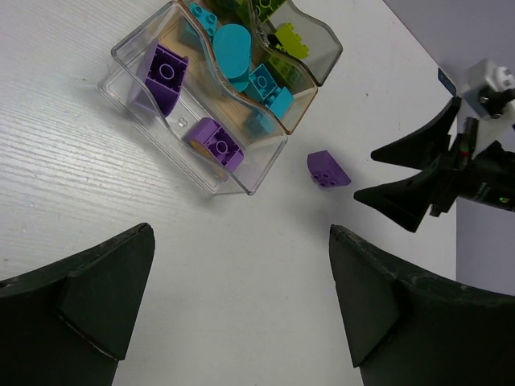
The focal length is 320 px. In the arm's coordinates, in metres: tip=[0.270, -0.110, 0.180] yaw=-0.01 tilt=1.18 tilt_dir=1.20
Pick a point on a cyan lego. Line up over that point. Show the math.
Cyan lego: at (261, 86)
Going straight down, the gripper lands at: (123, 237)
Gap right in the image ≈ 0.131 m
Gap up in the image ≈ 0.174 m
Image right, in the arm's axes = (cos(yaw), sin(yaw)) = (cos(-0.01), sin(-0.01)) = (1.000, -0.010)
Image up, in the arm's axes = (-sin(yaw), cos(yaw)) = (0.010, 1.000)
Move = gap right × image right + gap up × image up = 0.131 × (1.000, -0.010) + 0.174 × (0.010, 1.000) = (0.133, 0.173) m
New position = tip + move = (0.270, -0.110) + (0.133, 0.173) = (0.403, 0.063) m
Distance to move = √(0.133² + 0.173²) = 0.218 m
Lined up before the move (within 0.02 m)? 0.218 ≥ 0.02, so no
